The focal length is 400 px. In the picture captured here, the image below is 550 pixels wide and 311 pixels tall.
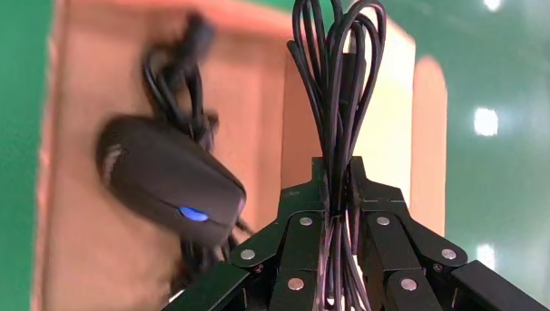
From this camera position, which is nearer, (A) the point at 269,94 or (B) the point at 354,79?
(B) the point at 354,79

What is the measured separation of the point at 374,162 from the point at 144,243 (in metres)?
0.210

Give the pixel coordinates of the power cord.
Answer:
[337, 82]

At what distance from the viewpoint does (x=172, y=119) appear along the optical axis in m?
0.282

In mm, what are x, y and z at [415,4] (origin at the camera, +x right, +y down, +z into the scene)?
(162, -175, 448)

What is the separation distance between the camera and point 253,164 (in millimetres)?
321

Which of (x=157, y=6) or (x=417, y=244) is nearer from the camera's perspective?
(x=417, y=244)

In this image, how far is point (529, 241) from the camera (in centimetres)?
57.2

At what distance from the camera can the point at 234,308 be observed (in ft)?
0.303

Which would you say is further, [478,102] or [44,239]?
[478,102]

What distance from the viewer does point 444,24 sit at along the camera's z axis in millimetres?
476

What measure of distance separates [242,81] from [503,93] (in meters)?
0.423

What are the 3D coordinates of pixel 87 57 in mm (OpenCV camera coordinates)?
(-118, -62, 265)

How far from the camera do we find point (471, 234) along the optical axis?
488 mm

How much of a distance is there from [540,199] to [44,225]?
66.6 centimetres

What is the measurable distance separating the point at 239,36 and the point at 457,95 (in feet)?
1.011

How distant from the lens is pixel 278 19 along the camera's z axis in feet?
0.989

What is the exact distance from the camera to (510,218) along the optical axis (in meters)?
0.545
